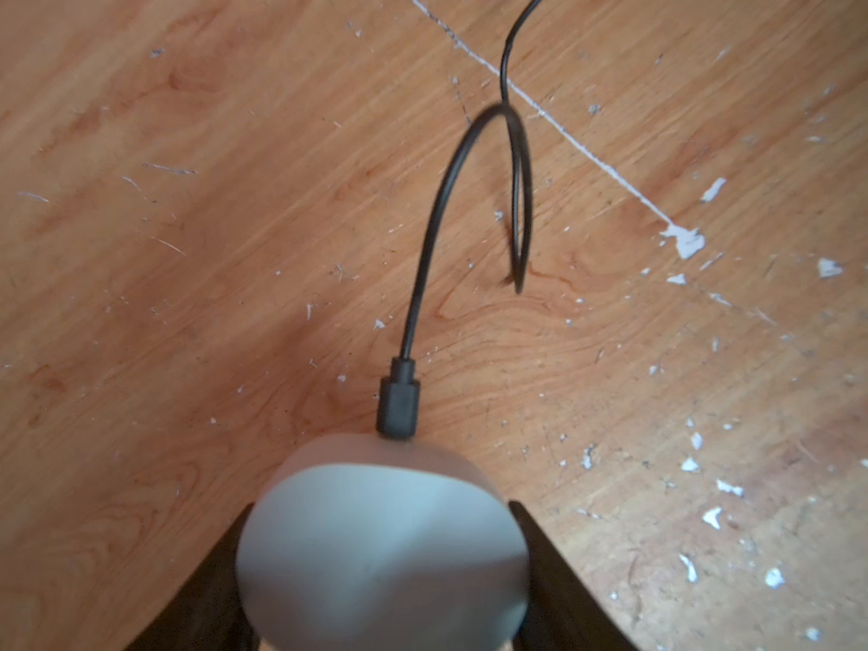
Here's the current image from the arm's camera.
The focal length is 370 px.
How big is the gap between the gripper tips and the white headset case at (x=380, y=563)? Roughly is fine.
0.03 metres
